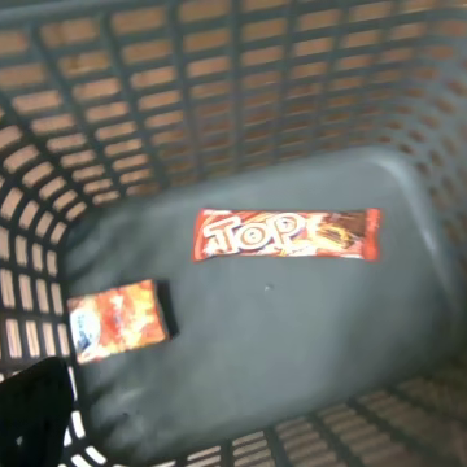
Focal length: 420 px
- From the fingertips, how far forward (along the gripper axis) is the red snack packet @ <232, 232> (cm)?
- about 27.9 centimetres
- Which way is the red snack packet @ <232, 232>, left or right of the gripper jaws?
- left
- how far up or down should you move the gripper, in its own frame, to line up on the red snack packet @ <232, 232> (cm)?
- down by 9.8 centimetres
